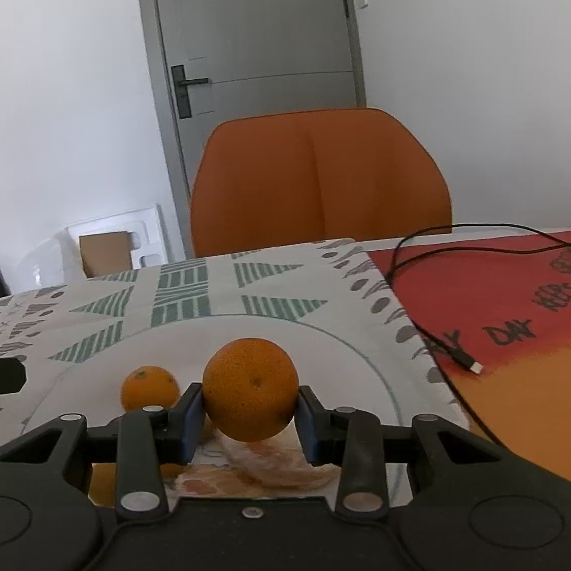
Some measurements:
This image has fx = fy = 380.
What horizontal direction, left or right, takes the small orange fruit at (251, 377) to the white plate at (341, 377) in this picture?
=> right
Is the small orange fruit at (251, 377) narrow enough to fit between fingers with a 6.1 cm opening? Reply YES or NO.
=> YES
Camera-relative depth: does the white plate at (341, 377) move closer or farther to get to the small orange fruit at (251, 377)?
=> closer
